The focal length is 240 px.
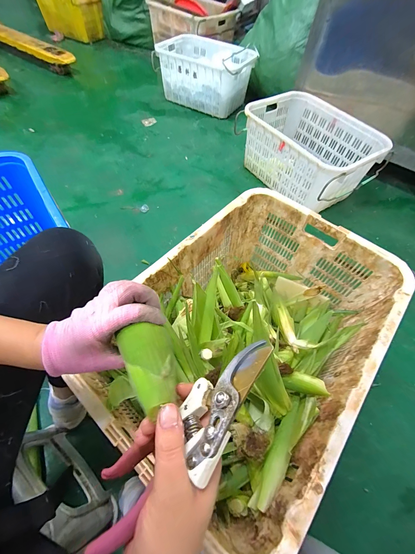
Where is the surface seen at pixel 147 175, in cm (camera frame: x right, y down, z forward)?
(-33.4, -56.2, 133.5)

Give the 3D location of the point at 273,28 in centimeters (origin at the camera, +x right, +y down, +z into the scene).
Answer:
(41.9, -157.8, 153.4)

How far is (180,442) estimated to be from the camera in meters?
0.18

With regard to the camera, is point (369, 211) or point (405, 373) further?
point (369, 211)

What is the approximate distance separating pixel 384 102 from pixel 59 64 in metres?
2.43

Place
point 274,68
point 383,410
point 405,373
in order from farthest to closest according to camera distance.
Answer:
1. point 274,68
2. point 405,373
3. point 383,410

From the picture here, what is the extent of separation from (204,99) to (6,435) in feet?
6.54

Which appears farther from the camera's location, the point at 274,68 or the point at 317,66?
the point at 274,68

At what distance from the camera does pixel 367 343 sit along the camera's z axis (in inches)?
19.40

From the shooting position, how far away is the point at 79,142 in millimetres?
1550

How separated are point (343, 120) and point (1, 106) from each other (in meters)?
2.22

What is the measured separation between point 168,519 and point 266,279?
784 mm

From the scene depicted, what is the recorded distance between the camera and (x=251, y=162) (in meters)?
1.31

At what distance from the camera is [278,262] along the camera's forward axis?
84.5 centimetres

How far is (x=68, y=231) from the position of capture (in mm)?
453

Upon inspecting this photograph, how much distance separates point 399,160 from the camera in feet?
3.97

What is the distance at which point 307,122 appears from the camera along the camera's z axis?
1.31 m

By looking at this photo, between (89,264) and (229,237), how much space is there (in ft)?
1.42

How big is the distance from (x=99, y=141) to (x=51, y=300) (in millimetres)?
1478

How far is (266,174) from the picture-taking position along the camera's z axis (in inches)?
49.77

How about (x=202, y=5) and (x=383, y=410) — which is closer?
(x=383, y=410)

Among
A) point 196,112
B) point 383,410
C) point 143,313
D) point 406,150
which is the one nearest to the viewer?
point 143,313

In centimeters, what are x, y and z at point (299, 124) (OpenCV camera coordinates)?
(51.5, -85.1, 135.0)
